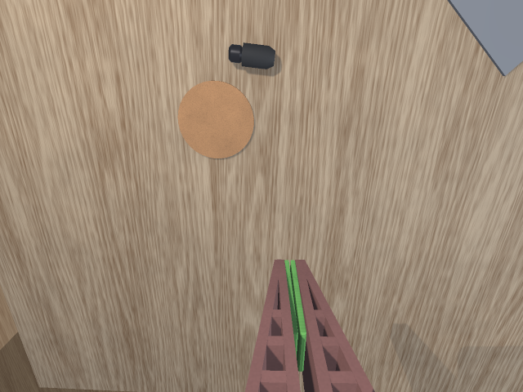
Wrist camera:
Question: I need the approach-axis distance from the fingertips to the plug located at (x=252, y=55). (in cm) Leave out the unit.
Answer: 23.0

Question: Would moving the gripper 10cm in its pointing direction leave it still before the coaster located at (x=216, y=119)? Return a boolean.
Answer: true

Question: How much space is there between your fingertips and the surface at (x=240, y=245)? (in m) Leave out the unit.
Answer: 0.290

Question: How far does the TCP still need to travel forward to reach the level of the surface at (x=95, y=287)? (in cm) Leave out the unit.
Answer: 25.1

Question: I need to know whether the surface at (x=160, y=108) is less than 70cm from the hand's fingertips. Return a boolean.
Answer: true

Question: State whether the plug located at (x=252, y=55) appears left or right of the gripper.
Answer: left

